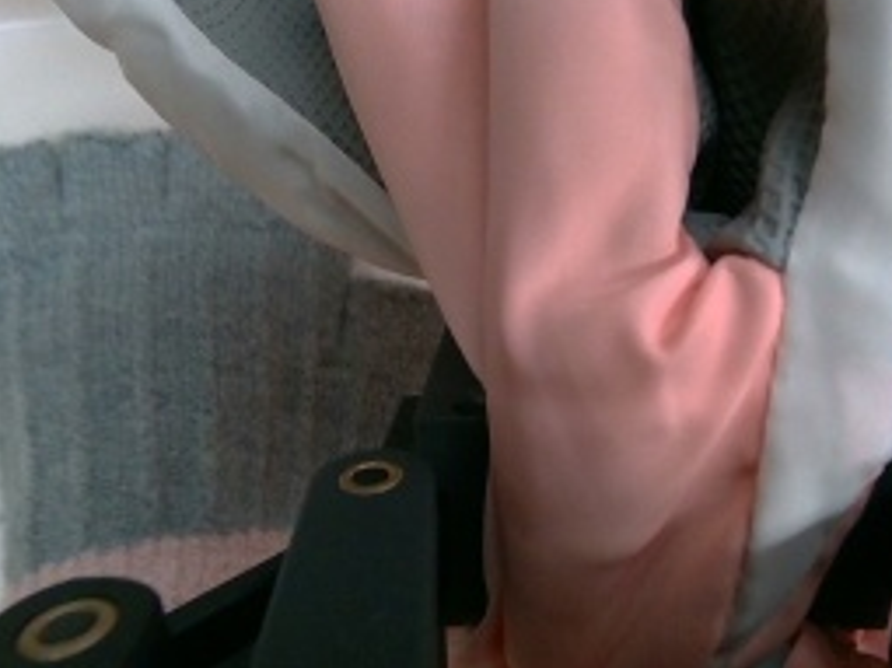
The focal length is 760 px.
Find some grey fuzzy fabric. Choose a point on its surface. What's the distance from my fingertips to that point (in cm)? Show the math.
Where the fingertips would meet: pixel (635, 351), depth ≈ 11.2 cm
Grey fuzzy fabric: pixel (197, 354), depth ≈ 19.4 cm
Forward = object depth - fingertip depth = 19.4 - 11.2 = 8.2 cm
Right of the fingertips ≈ -10.4 cm
Down from the fingertips ≈ 0.6 cm
Distance = √(forward² + right² + down²) = √(8.2² + (-10.4)² + 0.6²) = 13.3 cm
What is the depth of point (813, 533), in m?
0.07
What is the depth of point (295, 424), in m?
0.20
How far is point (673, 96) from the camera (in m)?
0.06
